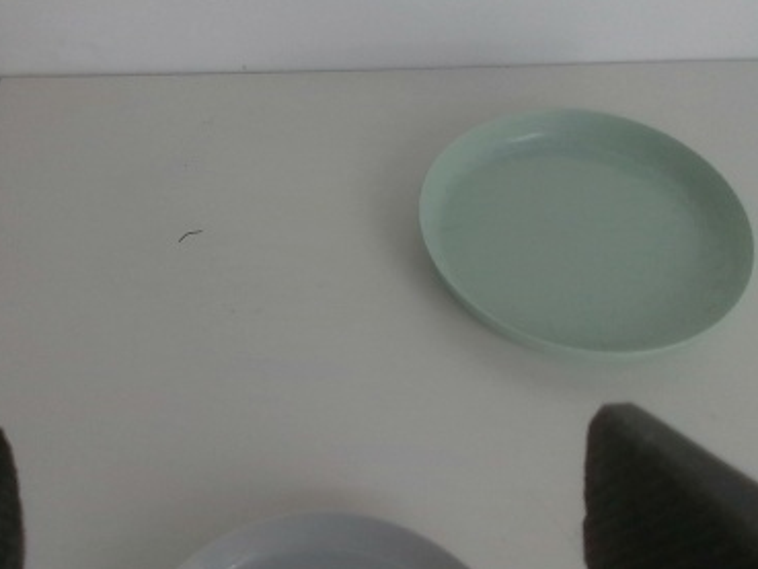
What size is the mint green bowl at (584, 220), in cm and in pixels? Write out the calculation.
True size ≈ 19.1 cm
Edge pixels: (419, 210), (753, 254)
Size in pixels = √((753 − 419)² + (254 − 210)²) = 337 px
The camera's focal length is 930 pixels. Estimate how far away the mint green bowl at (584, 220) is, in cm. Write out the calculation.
Depth = focal length × true size ÷ size in pixels = 930 × 19.1 ÷ 337 = 52.7 cm
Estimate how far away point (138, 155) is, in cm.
63.1
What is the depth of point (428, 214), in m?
0.570
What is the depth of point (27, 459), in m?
0.481
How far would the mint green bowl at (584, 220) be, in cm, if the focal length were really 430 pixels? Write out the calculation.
Depth = focal length × true size ÷ size in pixels = 430 × 19.1 ÷ 337 = 24.4 cm
